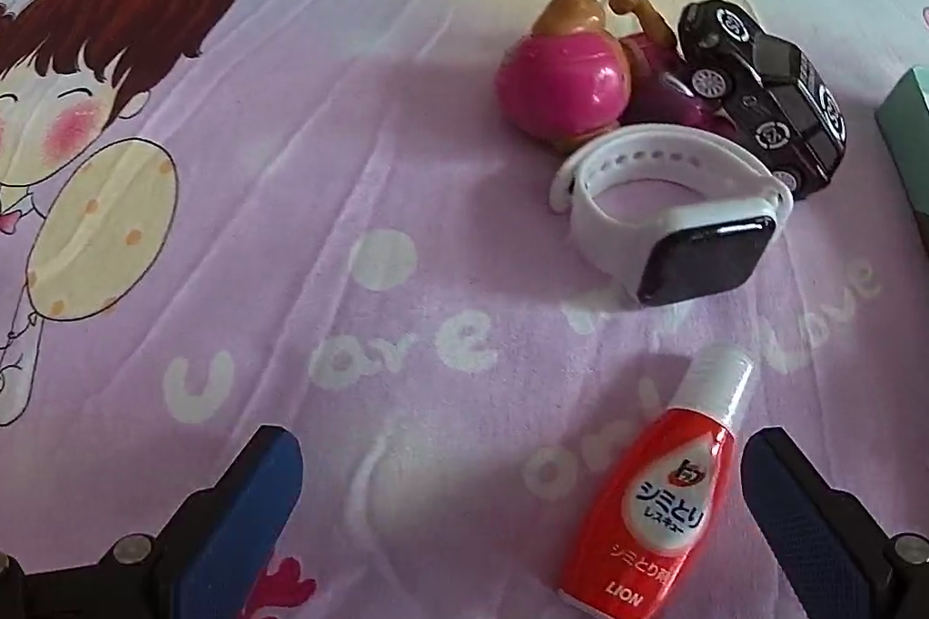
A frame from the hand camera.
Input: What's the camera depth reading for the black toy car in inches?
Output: 5.5 in
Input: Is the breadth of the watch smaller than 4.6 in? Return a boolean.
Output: True
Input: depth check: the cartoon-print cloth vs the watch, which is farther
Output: The cartoon-print cloth
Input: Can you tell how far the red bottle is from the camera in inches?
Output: 4.4 in
